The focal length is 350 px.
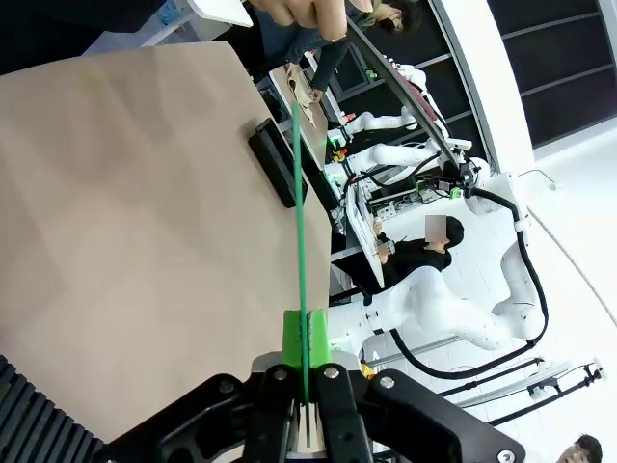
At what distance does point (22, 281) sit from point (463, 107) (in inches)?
209.42

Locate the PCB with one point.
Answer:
[300,240]

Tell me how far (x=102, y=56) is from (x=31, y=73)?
0.390ft

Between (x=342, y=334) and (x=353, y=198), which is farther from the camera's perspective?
(x=353, y=198)

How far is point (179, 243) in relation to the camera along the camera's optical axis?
361 millimetres

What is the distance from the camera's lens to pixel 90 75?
0.293 metres

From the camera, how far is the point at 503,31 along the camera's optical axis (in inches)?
134.07

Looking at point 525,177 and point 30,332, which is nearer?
point 30,332

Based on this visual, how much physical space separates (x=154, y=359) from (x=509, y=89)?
5040mm

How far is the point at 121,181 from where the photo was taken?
30.6cm

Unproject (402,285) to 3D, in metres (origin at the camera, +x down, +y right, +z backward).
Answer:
(0.140, 0.270, -0.968)

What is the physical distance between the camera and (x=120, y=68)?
344 mm

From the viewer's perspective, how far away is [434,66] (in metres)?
4.210

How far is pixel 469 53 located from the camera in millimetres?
3765

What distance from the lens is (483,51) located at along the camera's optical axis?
3702 mm

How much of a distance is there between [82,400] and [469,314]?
3.004 feet

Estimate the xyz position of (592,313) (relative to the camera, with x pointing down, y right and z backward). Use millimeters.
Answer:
(712, 2662, -2440)

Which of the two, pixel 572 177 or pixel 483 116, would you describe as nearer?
pixel 572 177
